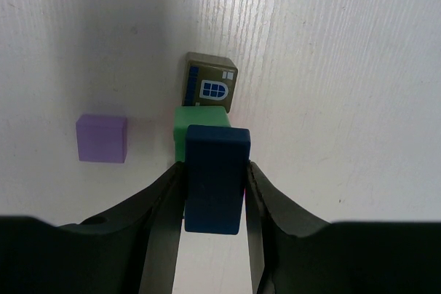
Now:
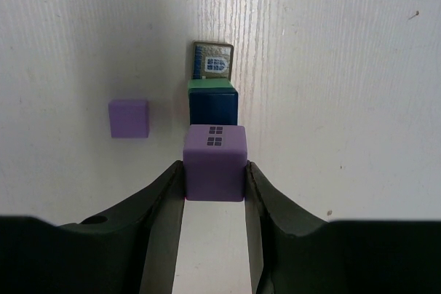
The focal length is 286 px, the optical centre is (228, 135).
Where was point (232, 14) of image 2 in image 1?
[239, 24]
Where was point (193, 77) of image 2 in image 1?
[185, 103]
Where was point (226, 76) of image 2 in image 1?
[225, 105]
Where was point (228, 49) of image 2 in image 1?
[231, 72]
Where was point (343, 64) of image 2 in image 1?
[361, 93]
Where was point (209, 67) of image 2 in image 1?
[205, 92]
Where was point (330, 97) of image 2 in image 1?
[340, 129]
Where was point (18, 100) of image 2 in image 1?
out of view
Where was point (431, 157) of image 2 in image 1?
[436, 195]
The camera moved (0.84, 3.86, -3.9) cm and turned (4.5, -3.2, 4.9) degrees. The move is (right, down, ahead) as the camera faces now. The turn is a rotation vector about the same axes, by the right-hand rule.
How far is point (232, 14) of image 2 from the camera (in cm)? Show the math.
Same point in image 1: (239, 24)
Lens distortion: small
Corrected for the turn = (239, 24) rotated by (-4.5, 3.2, -4.9) degrees = (246, 48)
Parallax in y = 48 − 14 = 34 px
Pixels from centre = 48 − 135 = -87 px
Depth = (focal length × move down − pixels from centre × move ahead) ÷ parallax = (286 × 3.86 − (-87) × (-3.9)) ÷ 34 = (1103.96 − 339.3) ÷ 34 = 764.66 ÷ 34 = 22.5 cm
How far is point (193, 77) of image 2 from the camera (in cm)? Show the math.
Same point in image 1: (185, 103)
Lens distortion: small
Corrected for the turn = (185, 103) rotated by (-4.5, 3.2, -4.9) degrees = (200, 129)
Parallax in y = 129 − 77 = 52 px
Pixels from centre = 129 − 135 = -6 px
Depth = (focal length × move down − pixels from centre × move ahead) ÷ parallax = (286 × 3.86 − (-6) × (-3.9)) ÷ 52 = (1103.96 − 23.4) ÷ 52 = 1080.56 ÷ 52 = 20.8 cm
